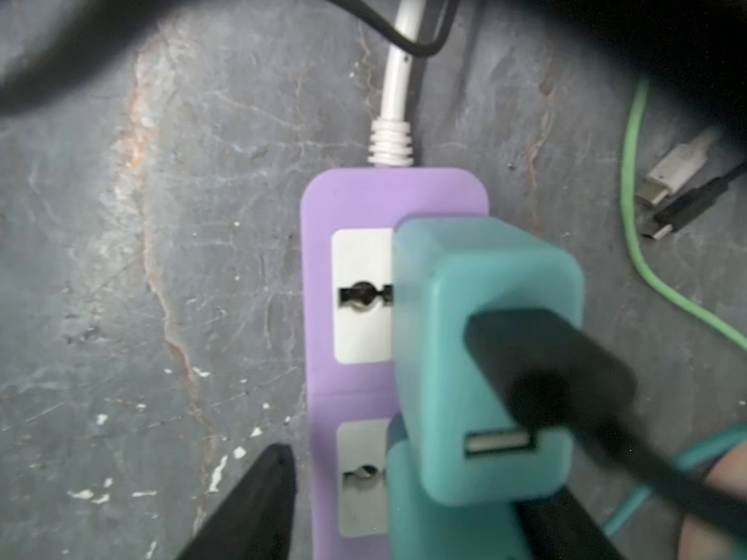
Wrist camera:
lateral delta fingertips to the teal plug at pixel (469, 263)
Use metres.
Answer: right 0.012
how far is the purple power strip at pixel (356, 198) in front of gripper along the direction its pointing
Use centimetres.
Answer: 3.1
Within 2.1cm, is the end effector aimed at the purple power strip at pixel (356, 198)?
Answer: no
